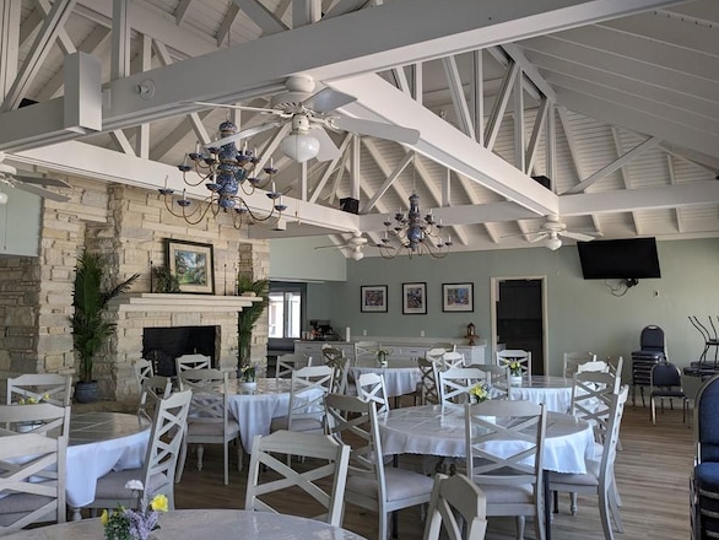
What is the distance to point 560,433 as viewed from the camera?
151 inches

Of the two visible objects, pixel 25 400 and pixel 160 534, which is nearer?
pixel 160 534

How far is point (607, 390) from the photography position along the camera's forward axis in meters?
5.21

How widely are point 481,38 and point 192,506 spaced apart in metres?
4.07

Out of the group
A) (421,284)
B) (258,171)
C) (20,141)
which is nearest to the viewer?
(20,141)

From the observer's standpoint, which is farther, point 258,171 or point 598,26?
point 258,171

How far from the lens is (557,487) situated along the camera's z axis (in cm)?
391

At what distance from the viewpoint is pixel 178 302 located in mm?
8101

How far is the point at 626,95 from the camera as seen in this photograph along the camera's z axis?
19.7 feet

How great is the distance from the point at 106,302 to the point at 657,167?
7752mm

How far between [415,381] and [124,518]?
654 centimetres

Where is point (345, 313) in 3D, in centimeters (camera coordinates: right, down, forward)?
(-30, 93, 1307)

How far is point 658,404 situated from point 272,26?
9406 mm

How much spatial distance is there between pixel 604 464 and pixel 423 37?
2834 millimetres

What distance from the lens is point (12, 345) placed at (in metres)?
7.12

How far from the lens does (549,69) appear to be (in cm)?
635

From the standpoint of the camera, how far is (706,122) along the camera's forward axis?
5666 mm

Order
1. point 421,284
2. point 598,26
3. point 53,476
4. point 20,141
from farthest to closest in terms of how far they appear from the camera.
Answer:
point 421,284
point 598,26
point 20,141
point 53,476

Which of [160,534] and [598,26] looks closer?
[160,534]

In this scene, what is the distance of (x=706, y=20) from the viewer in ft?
12.1

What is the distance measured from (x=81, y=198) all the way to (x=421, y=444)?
18.3 feet

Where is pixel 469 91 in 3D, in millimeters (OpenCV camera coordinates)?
(1446, -2350, 7997)

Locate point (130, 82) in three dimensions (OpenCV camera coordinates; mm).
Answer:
(-1343, -1099, 3603)
